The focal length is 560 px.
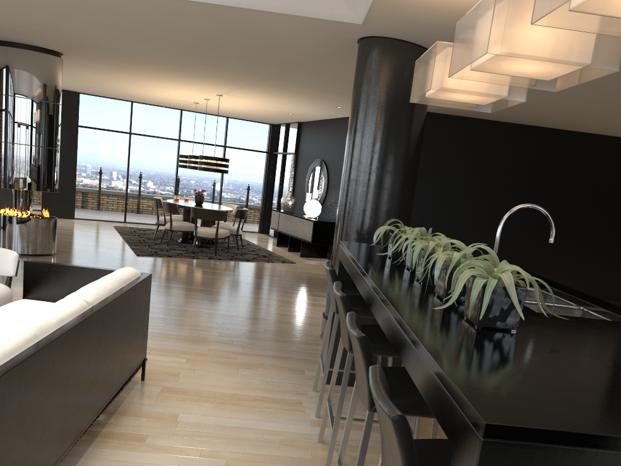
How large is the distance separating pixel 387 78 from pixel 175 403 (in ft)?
10.5

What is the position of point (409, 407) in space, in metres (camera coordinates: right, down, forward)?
(0.36, 0.63, 1.96)

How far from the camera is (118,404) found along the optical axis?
10.9 feet

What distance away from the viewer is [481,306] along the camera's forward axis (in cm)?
178

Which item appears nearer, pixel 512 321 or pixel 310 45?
pixel 512 321

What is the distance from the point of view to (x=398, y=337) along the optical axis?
5.91ft

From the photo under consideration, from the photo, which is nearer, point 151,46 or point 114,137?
point 151,46

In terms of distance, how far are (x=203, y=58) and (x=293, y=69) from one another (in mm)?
1071

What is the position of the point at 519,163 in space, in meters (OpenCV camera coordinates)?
(3.31, -1.08, 8.93)

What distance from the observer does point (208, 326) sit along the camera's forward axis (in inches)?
207

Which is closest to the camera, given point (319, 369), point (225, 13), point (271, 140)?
point (319, 369)

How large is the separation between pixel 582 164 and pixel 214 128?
8217 millimetres

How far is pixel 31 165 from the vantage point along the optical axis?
7.53 meters

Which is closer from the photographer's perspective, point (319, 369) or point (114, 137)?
point (319, 369)

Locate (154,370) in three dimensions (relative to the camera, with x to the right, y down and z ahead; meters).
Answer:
(-1.13, 0.99, 3.95)

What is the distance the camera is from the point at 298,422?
3364 mm

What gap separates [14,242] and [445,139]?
6442mm

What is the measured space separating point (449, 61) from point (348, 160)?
78.8 inches

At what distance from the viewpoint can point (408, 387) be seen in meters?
2.11

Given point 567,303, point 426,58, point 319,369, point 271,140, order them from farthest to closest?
1. point 271,140
2. point 319,369
3. point 426,58
4. point 567,303

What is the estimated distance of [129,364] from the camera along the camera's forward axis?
3.31 m

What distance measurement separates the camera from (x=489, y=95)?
10.4 ft

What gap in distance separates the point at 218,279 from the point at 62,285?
159 inches
